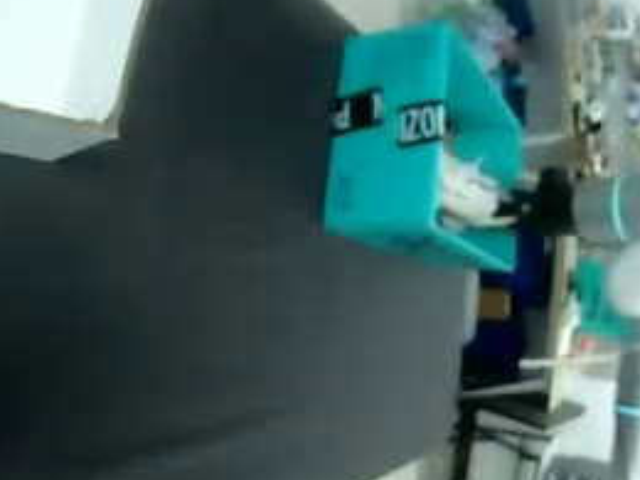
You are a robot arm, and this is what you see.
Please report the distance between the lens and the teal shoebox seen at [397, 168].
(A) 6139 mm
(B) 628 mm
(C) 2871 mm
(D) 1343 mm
B
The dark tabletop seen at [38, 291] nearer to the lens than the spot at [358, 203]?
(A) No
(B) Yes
B
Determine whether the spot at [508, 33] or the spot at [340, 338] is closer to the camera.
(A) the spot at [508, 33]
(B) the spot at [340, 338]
B
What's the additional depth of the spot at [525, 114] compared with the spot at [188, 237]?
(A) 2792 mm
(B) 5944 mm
A
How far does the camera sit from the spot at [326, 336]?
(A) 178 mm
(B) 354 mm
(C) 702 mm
C
